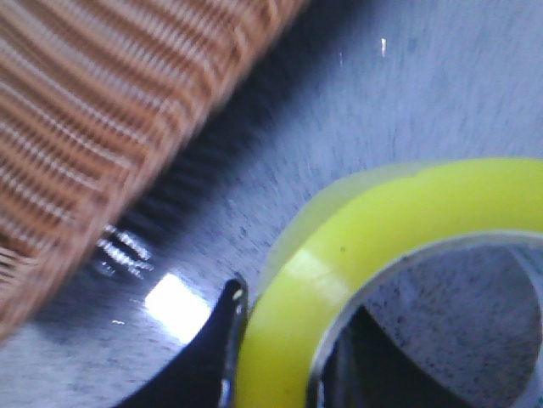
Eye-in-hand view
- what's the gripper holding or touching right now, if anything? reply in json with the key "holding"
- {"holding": "yellow ring that looks like a roll of tape"}
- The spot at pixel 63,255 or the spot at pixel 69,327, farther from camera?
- the spot at pixel 69,327
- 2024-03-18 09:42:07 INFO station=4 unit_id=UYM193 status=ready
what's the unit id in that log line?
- it's UYM193
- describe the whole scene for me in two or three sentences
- a shiny yellow ring that looks like a roll of tape fills the lower right, with dark gripper fingers around its edge. a blurry brown object with a ribbed, woven look sits in the upper left. the surface behind them is dark bluish-grey, with a bright glare spot near the bottom.
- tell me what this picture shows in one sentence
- a close-up of a yellow ring, like a roll of tape, at a black gripper, with a brown ribbed object off to the upper left on a dark bluish-grey surface.
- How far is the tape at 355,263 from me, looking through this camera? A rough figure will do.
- 8 centimetres
